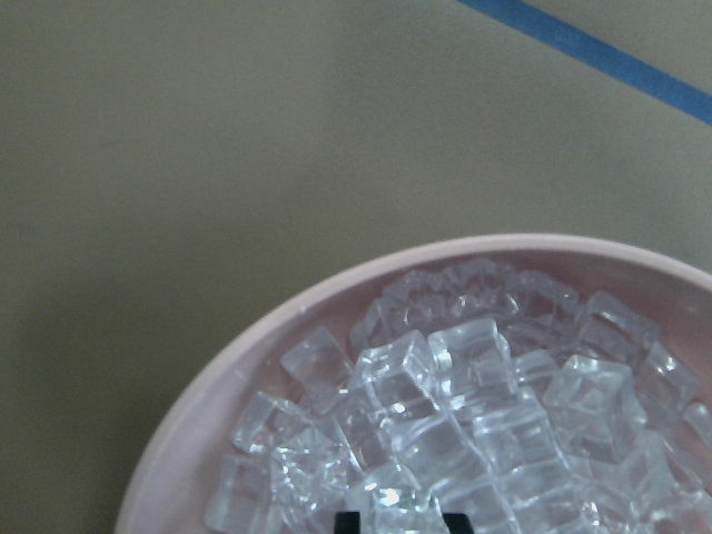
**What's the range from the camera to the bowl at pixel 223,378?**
127 mm

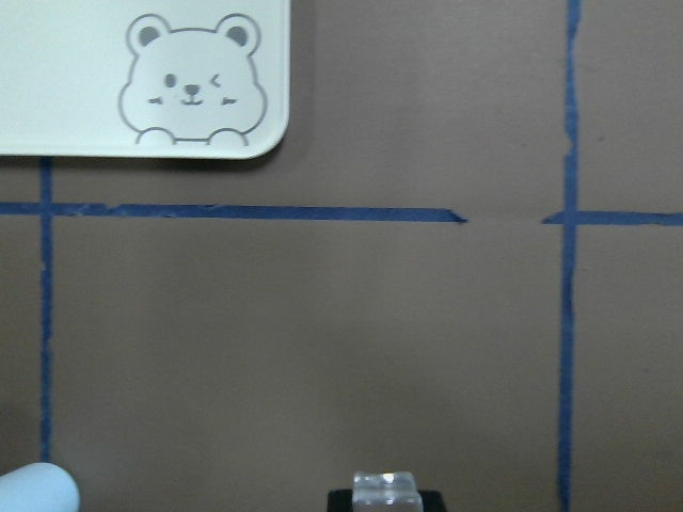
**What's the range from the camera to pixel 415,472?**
369 mm

